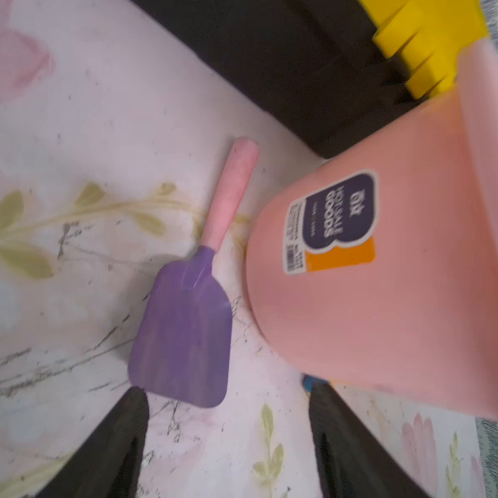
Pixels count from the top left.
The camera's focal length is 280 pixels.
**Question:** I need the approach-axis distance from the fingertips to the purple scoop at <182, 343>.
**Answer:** I'd say 0.080 m.

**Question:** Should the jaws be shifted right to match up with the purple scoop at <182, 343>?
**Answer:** nope

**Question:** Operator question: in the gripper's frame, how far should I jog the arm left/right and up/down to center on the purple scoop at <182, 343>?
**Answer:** Go 0.032 m left and 0.056 m down.

